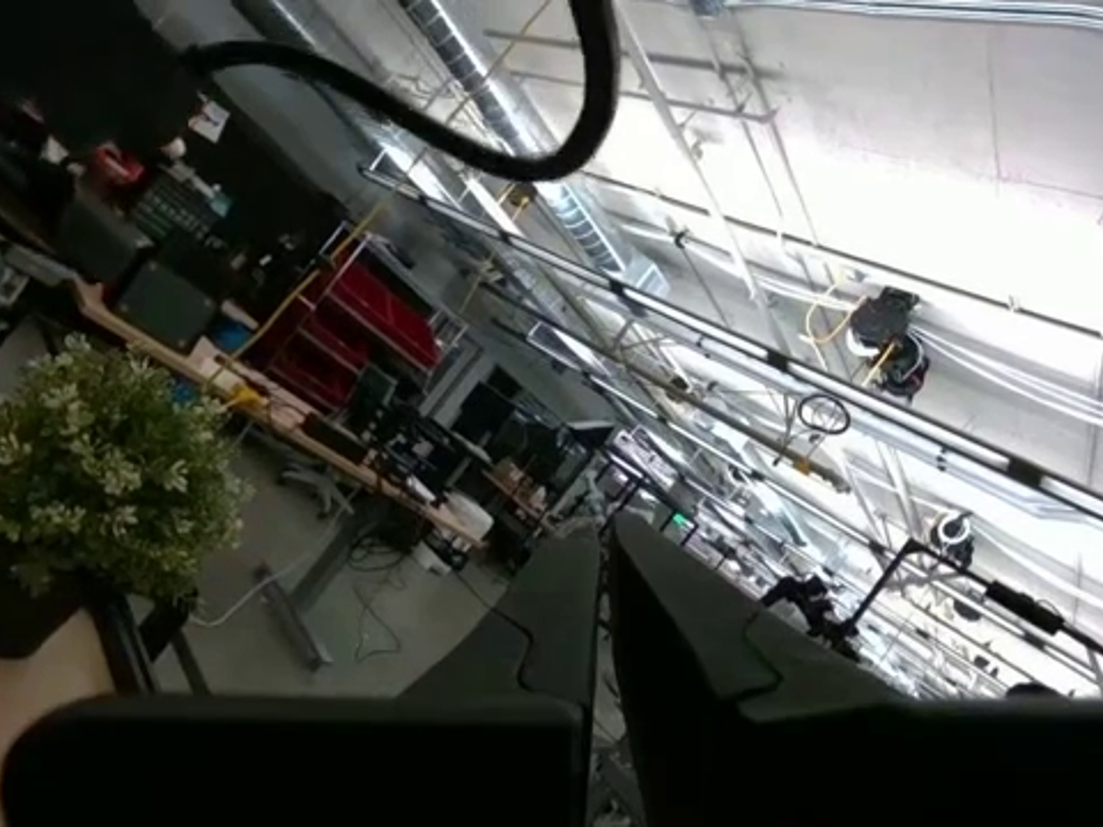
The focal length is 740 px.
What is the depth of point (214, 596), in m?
2.68
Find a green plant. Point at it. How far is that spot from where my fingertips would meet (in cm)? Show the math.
Where the fingertips would meet: at (593, 542), depth ≈ 10.9 cm
Green plant: at (109, 490), depth ≈ 43.9 cm
Ahead = object depth - fingertip depth = 43.9 - 10.9 = 33.0 cm
Right of the fingertips ≈ -25.8 cm
Down from the fingertips ≈ 2.6 cm
Straight-line distance = sqrt(ahead^2 + right^2 + down^2) = sqrt(33.0^2 + (-25.8)^2 + 2.6^2) = 42.0 cm
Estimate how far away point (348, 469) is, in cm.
249.4
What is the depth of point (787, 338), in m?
4.60
